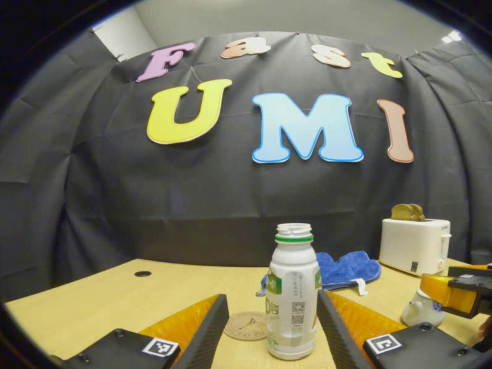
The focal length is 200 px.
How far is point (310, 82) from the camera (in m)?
0.554
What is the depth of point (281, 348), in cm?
18.1
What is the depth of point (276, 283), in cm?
18.2
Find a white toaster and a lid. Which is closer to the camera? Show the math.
White toaster: pixel (415, 240), depth ≈ 39.7 cm
Lid: pixel (292, 231), depth ≈ 19.1 cm
Comparison: 19.1 < 39.7
Answer: lid
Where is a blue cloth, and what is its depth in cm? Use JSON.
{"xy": [355, 266], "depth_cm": 43.4}
